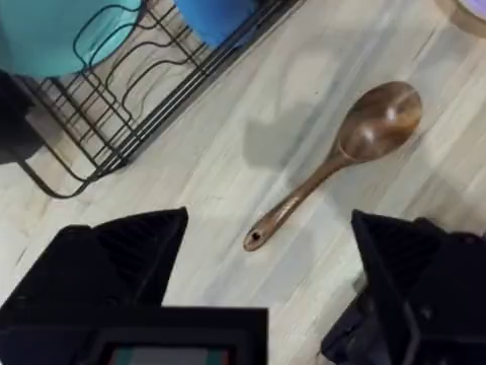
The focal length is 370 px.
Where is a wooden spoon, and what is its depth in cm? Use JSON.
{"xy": [383, 117], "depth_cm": 38.4}
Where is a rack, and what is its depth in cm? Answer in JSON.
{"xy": [110, 105], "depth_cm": 44.7}
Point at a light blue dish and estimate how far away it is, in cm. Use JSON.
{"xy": [18, 33], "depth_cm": 37.3}
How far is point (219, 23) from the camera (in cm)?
34.2
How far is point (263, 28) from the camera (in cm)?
41.5
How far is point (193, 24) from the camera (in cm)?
34.7
